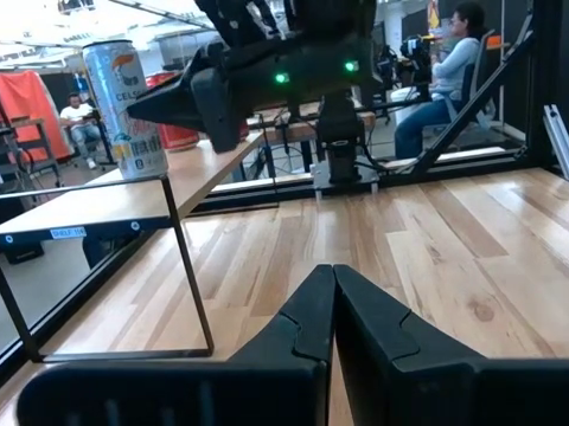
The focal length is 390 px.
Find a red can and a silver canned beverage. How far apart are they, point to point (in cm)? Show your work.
Red can: at (180, 141), depth ≈ 62.4 cm
Silver canned beverage: at (112, 59), depth ≈ 39.7 cm
Offset in the image plane ≈ 4.1 cm
Depth offset = 62.4 - 39.7 = 22.7 cm
Straight-line distance = √(offset in the image plane² + depth offset²) = √(4.1² + 22.7²) = 23.1 cm
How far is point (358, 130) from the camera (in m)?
0.70
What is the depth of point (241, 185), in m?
0.85
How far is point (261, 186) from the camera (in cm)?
82.4
